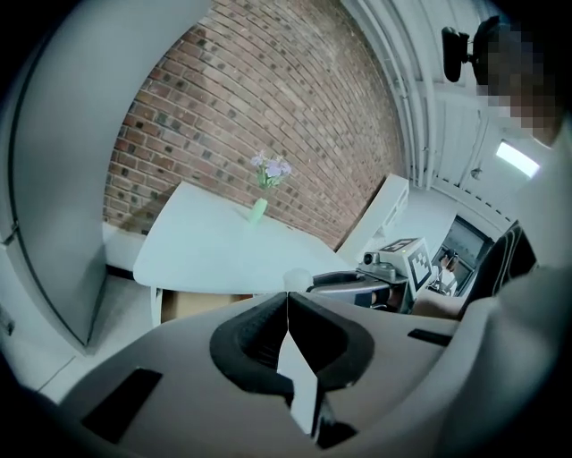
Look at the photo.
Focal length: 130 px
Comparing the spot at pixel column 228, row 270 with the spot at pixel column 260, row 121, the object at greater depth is the spot at pixel column 260, row 121.
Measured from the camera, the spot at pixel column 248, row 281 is 12.5 inches away.
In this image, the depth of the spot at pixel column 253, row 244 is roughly 19.8 inches.
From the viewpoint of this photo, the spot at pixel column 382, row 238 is 81.3 inches away.
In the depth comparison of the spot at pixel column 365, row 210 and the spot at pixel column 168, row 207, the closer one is the spot at pixel column 168, row 207.
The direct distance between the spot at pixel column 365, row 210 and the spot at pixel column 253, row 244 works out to 72.0 inches.
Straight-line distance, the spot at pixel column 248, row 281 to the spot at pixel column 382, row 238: 98.2 inches.
